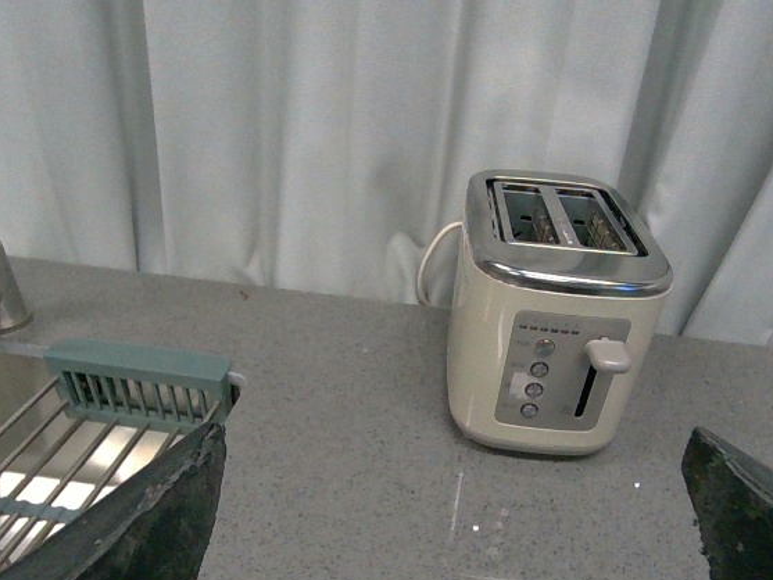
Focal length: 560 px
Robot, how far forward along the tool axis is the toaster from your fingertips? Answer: 10.8 inches
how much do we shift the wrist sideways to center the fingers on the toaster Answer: right 4.1 inches
